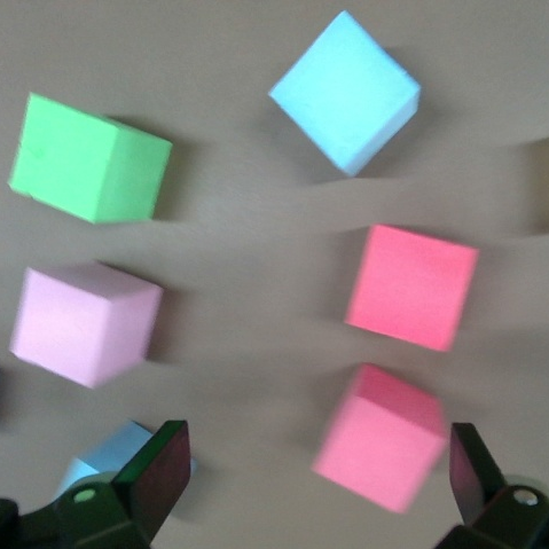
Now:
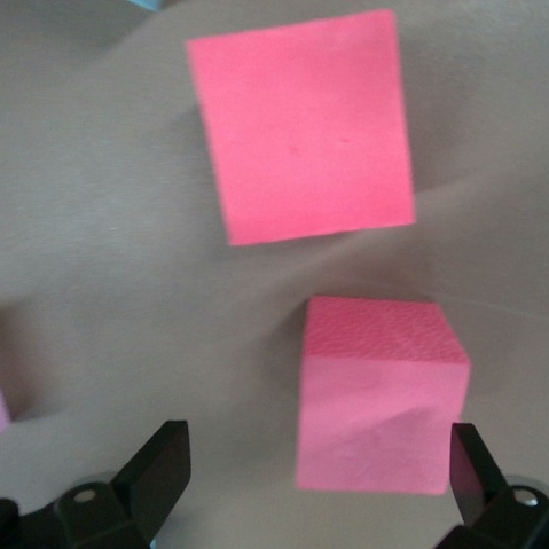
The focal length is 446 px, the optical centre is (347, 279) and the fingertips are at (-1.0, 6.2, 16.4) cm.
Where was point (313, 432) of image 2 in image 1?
[340, 442]
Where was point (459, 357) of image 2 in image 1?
[442, 434]
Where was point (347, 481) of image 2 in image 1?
[350, 481]
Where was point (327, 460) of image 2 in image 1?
[341, 462]
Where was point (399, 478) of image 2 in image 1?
[382, 491]
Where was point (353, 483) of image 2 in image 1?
[353, 483]
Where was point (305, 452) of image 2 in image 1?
[331, 452]
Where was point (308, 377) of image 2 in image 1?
[352, 408]
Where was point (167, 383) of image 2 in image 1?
[251, 377]
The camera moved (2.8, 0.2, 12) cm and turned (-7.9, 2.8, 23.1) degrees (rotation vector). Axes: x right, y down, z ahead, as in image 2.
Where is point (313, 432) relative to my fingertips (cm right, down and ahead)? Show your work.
Match in image 1: (340, 442)
Lens distortion: small
With the camera's turn undone = (340, 442) rotated by (7.9, -2.8, -23.1) degrees = (369, 371)
Disparity in y = 371 - 432 = -61 px
Pixels from centre = 371 - 279 = 92 px
Depth = (focal length * move down - pixels from centre * move ahead) / disparity = (446 * 0.2 - 92 * 12) / (-61) = (89.2 - 1104) / (-61) = -1014.8 / (-61) = 16.6 cm
Right of the camera = (x - centre x) * depth / focal length = (313 - 347) * 16.6 / 446 = -1.3 cm
Down from the camera = (y - centre y) * depth / focal length = (432 - 279) * 16.6 / 446 = 5.7 cm
From the fingertips = (right, down, depth) - fingertips = (-1.3, 5.7, 16.6) - (-1.0, 6.2, 16.4) = (-0.3, -0.5, 0.2) cm
Between the fingers? yes
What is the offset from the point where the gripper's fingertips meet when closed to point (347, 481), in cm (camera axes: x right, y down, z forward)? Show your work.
Match in image 1: (350, 481)
Lens distortion: small
With the camera's turn undone = (350, 481) rotated by (7.9, -2.8, -23.1) degrees = (392, 400)
Disparity in y = 400 - 481 = -81 px
Pixels from centre = 400 - 279 = 121 px
Depth = (focal length * move down - pixels from centre * move ahead) / disparity = (446 * 0.2 - 121 * 12) / (-81) = (89.2 - 1452) / (-81) = -1362.8 / (-81) = 16.8 cm
Right of the camera = (x - centre x) * depth / focal length = (347 - 347) * 16.8 / 446 = 0.0 cm
Down from the camera = (y - centre y) * depth / focal length = (481 - 279) * 16.8 / 446 = 7.6 cm
From the fingertips = (right, down, depth) - fingertips = (0.0, 7.6, 16.8) - (-1.0, 6.2, 16.4) = (1.0, 1.4, 0.4) cm
Between the fingers? maybe
